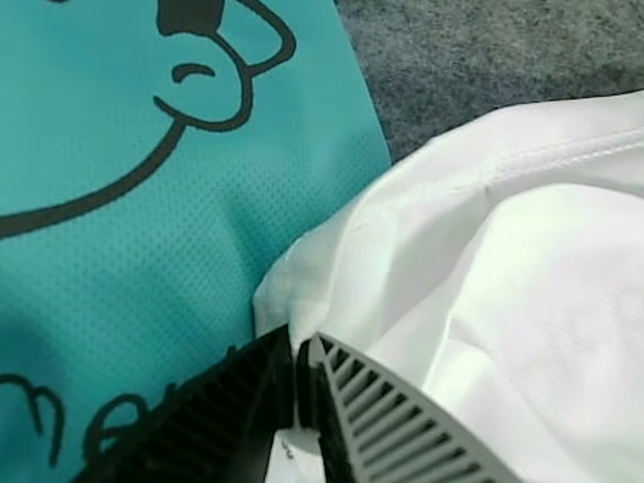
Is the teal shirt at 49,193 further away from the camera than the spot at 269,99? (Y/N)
N
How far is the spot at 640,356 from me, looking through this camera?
around 16.1 centimetres
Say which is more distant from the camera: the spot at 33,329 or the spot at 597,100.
the spot at 597,100
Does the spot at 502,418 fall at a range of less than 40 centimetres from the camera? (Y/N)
Y
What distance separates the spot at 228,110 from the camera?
around 12.8 centimetres
